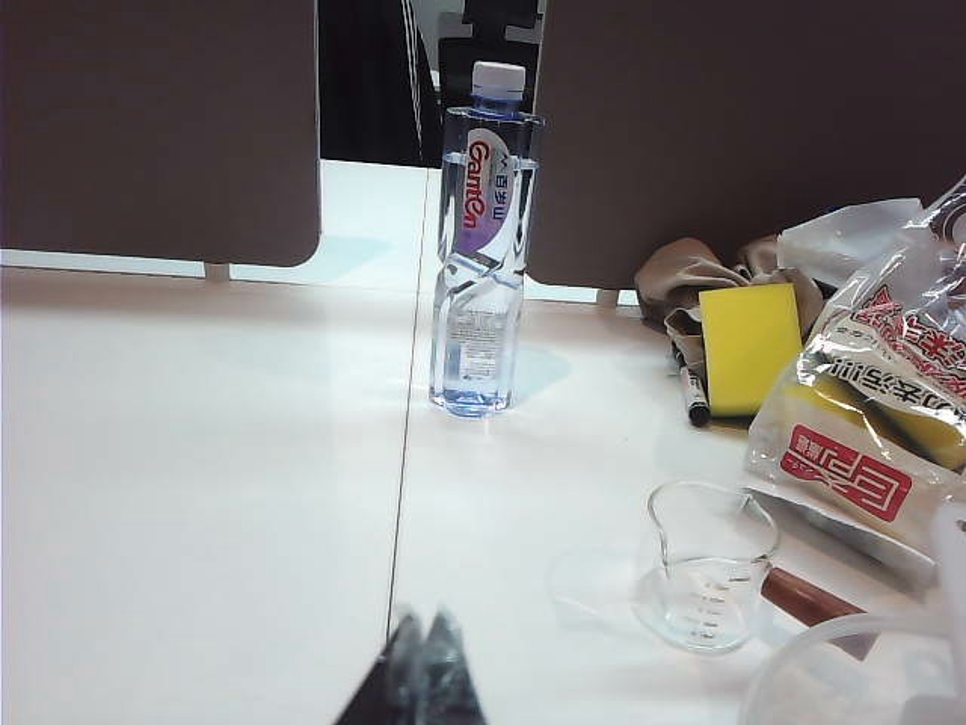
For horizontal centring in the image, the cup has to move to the left.
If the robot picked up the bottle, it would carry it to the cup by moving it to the right in the frame.
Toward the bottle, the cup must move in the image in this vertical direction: up.
